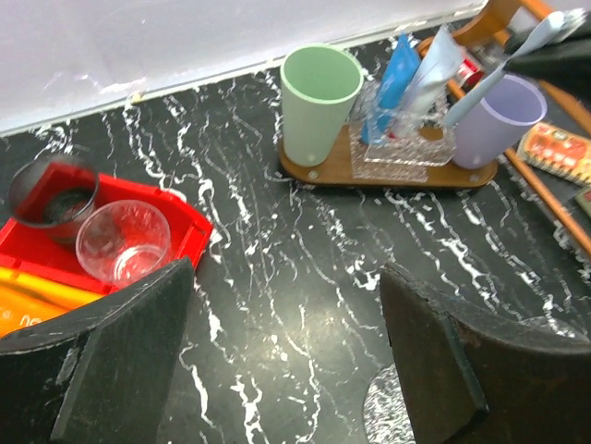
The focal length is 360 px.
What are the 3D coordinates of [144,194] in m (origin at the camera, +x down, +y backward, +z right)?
(-0.031, -0.380, -0.152)

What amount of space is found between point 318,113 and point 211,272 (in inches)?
8.56

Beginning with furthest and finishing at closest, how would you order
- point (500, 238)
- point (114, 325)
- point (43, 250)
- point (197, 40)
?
point (197, 40)
point (500, 238)
point (43, 250)
point (114, 325)

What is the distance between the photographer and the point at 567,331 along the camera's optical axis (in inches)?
17.00

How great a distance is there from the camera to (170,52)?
53.3 centimetres

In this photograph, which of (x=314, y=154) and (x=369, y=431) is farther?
(x=314, y=154)

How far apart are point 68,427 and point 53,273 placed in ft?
1.026

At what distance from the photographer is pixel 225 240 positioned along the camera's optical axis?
448mm

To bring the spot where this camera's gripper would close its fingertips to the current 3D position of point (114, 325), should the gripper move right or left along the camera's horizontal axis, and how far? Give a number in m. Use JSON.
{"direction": "left", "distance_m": 0.039}

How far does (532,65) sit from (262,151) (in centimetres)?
35.3

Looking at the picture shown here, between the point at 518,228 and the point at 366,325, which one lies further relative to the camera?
the point at 518,228

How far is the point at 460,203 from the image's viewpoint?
0.501 metres

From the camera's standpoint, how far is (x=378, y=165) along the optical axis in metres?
0.479

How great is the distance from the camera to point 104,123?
1.684 feet

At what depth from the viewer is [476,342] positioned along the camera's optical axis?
0.073 metres

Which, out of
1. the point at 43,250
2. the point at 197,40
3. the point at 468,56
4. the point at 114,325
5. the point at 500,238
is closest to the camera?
the point at 114,325

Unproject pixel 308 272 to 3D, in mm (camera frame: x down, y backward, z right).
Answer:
(58, -439, 24)

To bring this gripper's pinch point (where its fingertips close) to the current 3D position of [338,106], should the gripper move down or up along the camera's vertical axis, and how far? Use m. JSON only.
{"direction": "up", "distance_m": 0.137}

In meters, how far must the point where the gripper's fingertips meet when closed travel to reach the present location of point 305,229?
0.316

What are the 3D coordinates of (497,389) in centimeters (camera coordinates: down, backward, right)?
(3.0, -6.5, 3.8)

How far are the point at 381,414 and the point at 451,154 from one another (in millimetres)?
297

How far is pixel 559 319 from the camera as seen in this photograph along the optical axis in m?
0.438

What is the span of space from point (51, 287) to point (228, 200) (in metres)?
0.220

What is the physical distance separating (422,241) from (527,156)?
0.749 ft

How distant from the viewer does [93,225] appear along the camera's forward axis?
350 millimetres

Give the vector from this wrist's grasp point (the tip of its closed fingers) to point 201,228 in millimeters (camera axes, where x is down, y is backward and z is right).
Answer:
(-14, -258, -96)

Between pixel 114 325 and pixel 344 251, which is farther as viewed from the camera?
pixel 344 251
